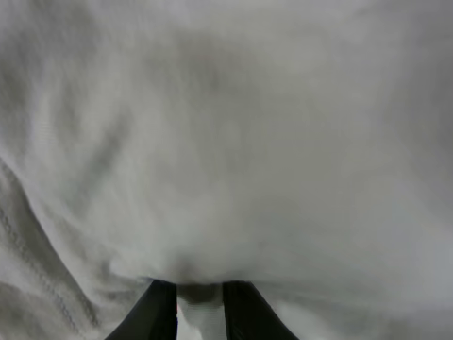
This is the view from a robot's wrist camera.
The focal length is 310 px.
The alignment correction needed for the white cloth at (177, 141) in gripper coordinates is 0.8 cm to the left and 4.2 cm up.
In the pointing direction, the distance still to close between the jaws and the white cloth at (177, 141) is 0.9 cm.
